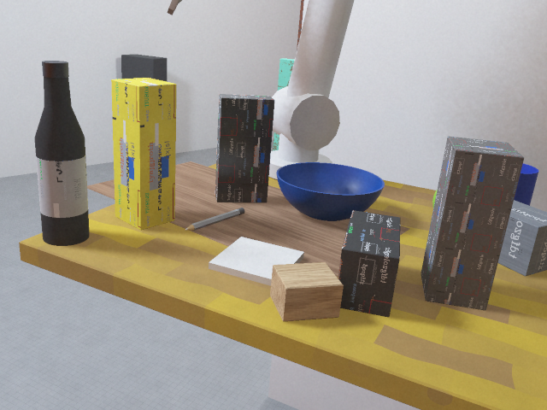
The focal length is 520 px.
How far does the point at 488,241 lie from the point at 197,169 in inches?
24.16

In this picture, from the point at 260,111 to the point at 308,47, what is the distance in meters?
0.204

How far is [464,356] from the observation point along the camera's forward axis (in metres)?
0.522

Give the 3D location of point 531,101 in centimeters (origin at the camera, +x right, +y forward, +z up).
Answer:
(57.3, 118.9, 23.1)

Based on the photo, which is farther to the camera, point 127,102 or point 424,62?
point 424,62

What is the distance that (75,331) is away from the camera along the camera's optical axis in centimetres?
202.6

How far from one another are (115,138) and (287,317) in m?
0.369

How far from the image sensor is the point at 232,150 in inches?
33.41

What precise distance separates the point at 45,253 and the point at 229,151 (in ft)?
1.063

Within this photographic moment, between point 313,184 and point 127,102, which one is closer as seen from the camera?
point 127,102

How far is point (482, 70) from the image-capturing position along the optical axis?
121.4 cm

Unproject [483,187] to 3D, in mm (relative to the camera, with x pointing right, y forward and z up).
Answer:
(222, 564, 19)

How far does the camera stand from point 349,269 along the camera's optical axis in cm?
57.0

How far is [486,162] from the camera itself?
0.555 meters

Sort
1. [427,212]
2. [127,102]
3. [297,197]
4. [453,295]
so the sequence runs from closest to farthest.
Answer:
[453,295] → [127,102] → [297,197] → [427,212]

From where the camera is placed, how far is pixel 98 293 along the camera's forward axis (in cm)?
230.7

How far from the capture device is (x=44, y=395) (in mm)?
1690
